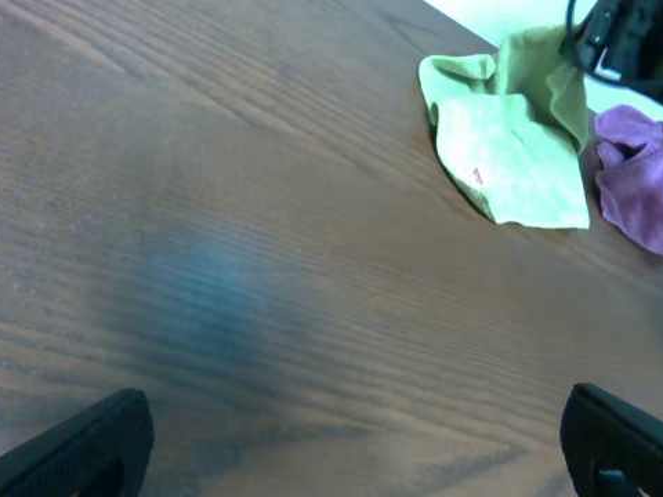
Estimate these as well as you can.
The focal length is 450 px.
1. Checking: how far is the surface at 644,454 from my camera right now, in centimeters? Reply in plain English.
Relative to the camera, the surface at 644,454 sits at a depth of 6.2 centimeters.
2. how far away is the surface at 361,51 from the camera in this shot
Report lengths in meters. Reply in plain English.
The depth of the surface at 361,51 is 0.421 meters.
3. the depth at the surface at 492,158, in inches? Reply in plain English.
From where the picture was taken, the surface at 492,158 is about 15.8 inches away.
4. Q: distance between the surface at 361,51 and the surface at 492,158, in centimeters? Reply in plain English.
Straight-line distance, the surface at 361,51 to the surface at 492,158: 15.8 centimeters.
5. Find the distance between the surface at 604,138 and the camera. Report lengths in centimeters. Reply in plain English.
Measured from the camera, the surface at 604,138 is 61.3 centimeters away.
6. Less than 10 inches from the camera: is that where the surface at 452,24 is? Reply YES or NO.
NO
